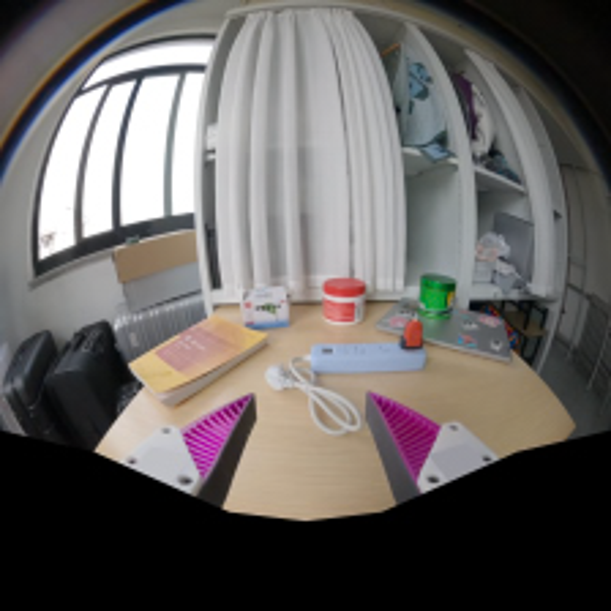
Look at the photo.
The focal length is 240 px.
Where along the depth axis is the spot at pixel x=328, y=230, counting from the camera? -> ~57.9 cm
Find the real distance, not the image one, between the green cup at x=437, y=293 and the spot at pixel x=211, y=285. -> ~58.8 cm
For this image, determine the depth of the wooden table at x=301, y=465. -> ~20.8 cm
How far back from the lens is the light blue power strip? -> ~35.0 cm
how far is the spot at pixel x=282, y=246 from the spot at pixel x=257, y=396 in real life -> ~37.6 cm
